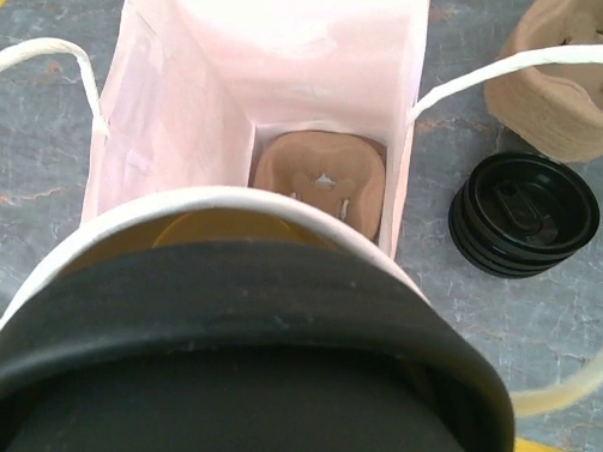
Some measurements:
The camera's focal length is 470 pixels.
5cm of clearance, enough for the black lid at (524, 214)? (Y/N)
N
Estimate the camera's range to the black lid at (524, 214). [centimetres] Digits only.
34.8
